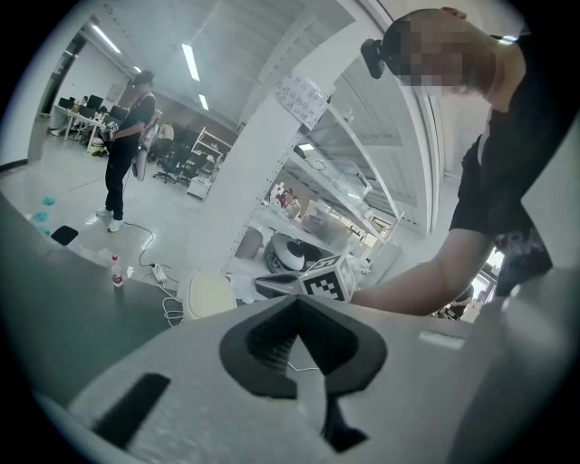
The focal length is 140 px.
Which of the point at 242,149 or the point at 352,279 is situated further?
the point at 242,149

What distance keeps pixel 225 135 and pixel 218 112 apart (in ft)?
2.87

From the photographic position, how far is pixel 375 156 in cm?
229.4

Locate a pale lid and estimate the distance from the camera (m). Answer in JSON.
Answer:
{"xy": [209, 294], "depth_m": 0.507}

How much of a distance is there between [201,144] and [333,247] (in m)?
5.15

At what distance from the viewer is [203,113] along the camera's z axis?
11.064 feet

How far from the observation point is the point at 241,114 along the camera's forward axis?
10.763 ft

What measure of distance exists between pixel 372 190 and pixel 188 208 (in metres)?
3.23

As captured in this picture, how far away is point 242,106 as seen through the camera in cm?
282.8

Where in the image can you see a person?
(121, 145)

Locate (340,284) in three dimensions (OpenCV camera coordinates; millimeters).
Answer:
(70, 80, 187)

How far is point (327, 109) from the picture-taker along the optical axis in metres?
0.69

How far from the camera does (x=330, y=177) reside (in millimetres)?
1151

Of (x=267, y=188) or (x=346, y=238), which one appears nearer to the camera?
(x=267, y=188)

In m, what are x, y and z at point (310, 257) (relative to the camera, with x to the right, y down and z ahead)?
(0.185, 0.295, 1.403)

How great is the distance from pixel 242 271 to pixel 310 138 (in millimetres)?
1418

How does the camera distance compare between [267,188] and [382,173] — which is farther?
[382,173]

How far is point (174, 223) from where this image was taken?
177.3cm

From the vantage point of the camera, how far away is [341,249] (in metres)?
1.34
